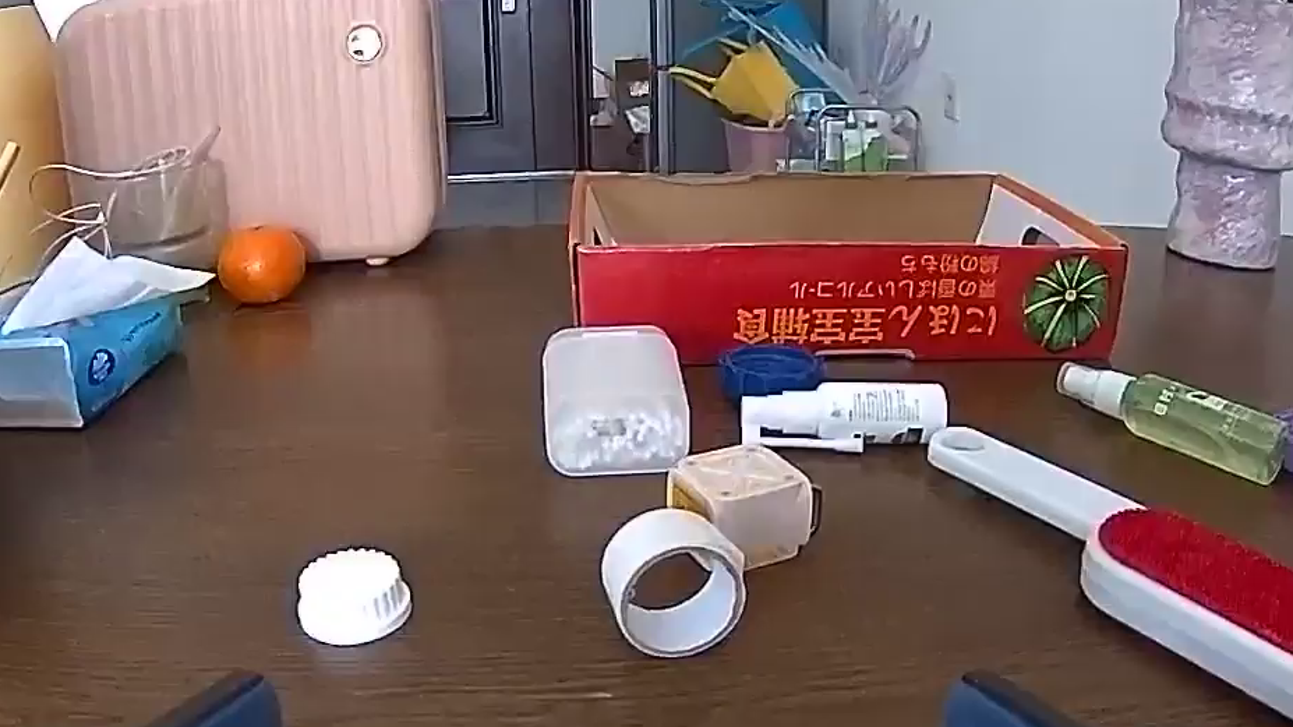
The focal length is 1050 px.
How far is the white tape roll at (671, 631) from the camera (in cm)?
35.5
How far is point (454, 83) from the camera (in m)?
4.884
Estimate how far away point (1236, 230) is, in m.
0.788
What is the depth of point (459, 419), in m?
0.533
